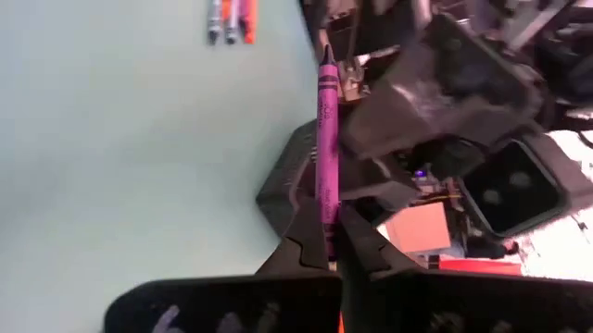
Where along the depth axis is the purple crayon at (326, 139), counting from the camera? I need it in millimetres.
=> Approximately 112 mm
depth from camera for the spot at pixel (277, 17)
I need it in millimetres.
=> Approximately 365 mm
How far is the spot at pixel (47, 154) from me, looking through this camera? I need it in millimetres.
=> Approximately 147 mm
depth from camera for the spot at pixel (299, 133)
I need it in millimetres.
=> Approximately 359 mm
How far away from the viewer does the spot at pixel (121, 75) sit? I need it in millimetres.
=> Approximately 185 mm
